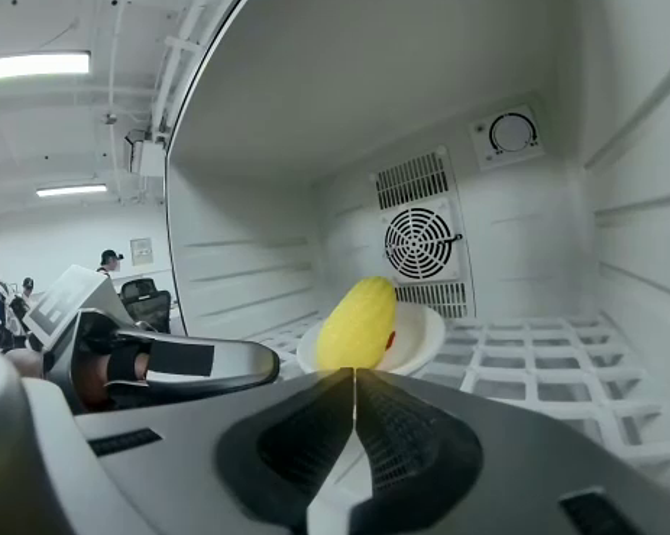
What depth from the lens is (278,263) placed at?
1.003ft

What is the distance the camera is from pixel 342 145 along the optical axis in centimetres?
24.5

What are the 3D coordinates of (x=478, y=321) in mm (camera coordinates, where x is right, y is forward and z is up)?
(142, 189, -56)

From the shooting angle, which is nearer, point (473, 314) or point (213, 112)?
point (213, 112)

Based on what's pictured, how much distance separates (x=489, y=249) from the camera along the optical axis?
18.6cm

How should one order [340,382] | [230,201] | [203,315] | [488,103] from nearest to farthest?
[340,382] < [488,103] < [203,315] < [230,201]

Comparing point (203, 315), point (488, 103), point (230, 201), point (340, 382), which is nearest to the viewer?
point (340, 382)

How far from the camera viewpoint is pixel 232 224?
261mm

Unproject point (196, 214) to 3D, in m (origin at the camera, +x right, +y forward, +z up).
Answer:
(-0.162, 0.231, 0.060)

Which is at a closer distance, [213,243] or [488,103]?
[488,103]

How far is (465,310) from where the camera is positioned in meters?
0.212

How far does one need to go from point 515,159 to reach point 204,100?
0.280 meters

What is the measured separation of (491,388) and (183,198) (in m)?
0.321

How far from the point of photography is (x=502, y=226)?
174mm

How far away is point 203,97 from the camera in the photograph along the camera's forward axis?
0.449 feet

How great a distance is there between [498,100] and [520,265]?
164mm

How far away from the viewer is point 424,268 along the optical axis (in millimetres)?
232

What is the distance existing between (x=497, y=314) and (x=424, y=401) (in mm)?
179

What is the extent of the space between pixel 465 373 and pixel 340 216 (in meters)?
0.253

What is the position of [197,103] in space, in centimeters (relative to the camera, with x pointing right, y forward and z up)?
(-11.7, 14.1, 13.4)

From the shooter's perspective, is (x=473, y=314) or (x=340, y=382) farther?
(x=473, y=314)

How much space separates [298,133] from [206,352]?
217mm

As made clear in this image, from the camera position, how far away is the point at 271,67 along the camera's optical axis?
0.396ft
